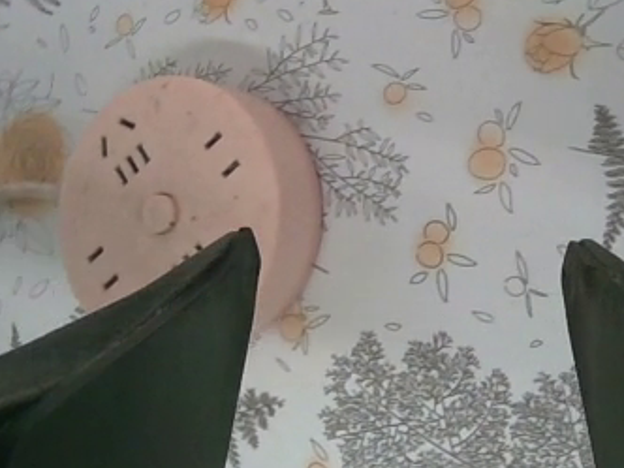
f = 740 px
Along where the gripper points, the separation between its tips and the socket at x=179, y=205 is 7.5 centimetres.
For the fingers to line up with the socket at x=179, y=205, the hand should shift 8.3 centimetres left.
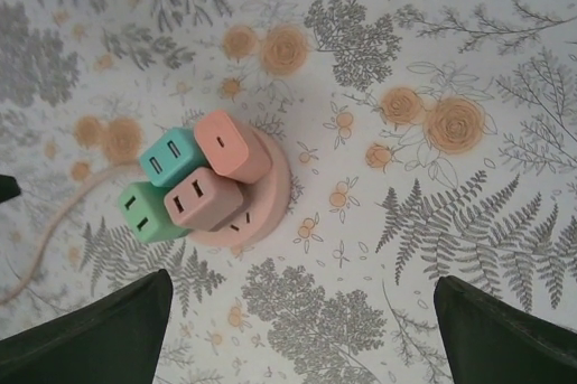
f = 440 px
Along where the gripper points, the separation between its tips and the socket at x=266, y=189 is 14.9 centimetres.
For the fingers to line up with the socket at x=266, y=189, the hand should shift 2.9 centimetres left.
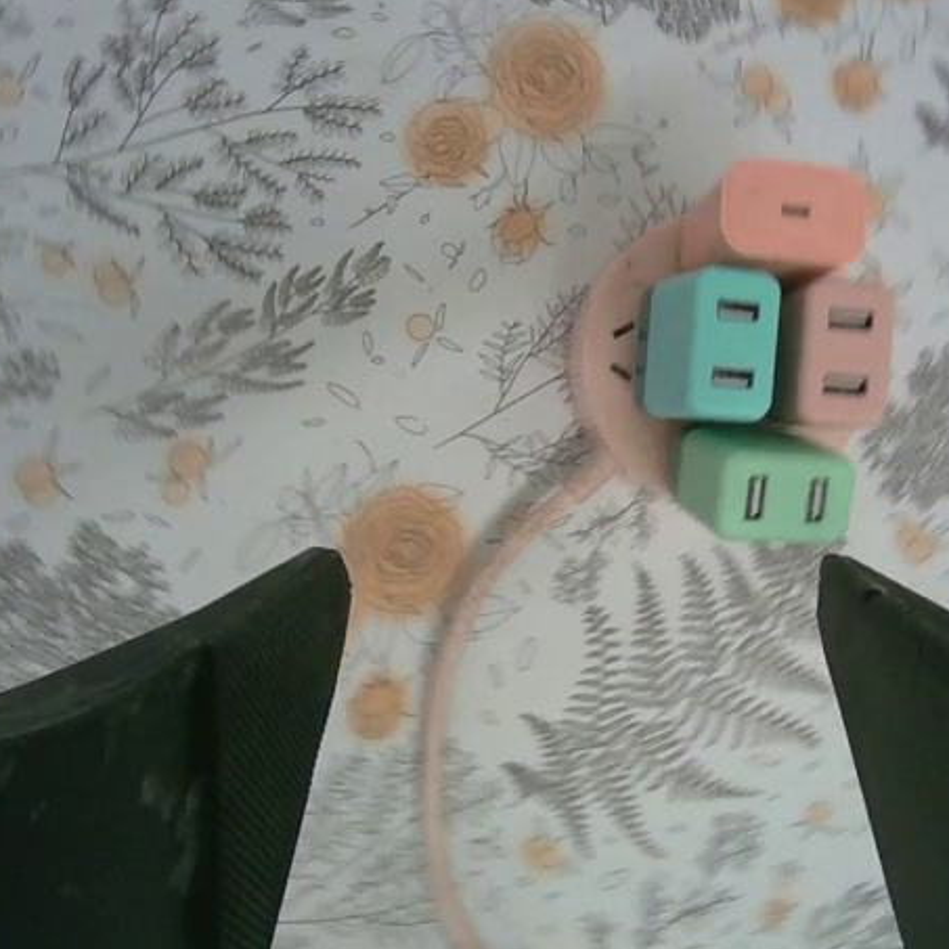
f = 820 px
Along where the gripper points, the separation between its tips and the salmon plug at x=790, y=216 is 11.6 centimetres.
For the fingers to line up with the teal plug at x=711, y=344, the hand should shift 3.5 centimetres right.
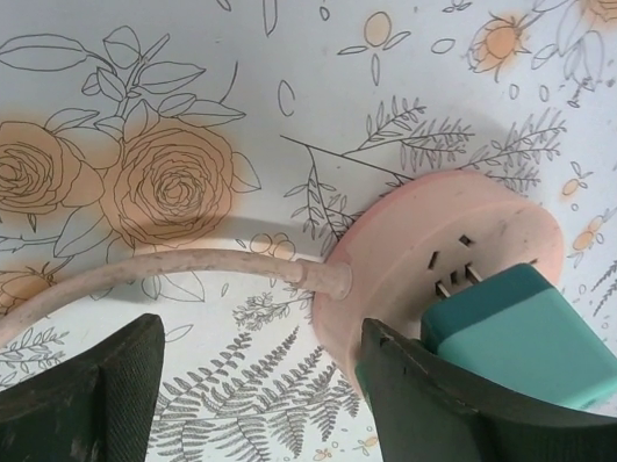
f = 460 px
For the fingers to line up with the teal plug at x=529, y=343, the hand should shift 7.9 centimetres right.
